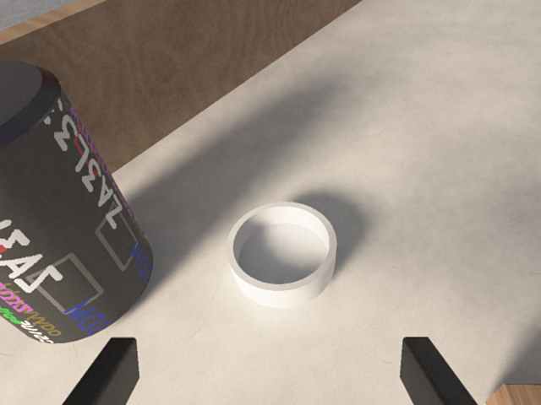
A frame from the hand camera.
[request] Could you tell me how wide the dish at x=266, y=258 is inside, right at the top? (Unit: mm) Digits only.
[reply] 48
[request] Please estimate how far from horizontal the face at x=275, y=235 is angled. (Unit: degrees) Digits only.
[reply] 0
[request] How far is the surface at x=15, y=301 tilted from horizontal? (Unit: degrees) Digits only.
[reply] 90
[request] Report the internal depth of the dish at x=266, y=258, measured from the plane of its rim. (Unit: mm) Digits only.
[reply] 13
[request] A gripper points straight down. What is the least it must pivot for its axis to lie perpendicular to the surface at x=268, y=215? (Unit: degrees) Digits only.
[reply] 88
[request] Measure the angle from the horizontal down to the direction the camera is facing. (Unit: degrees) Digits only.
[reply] 46
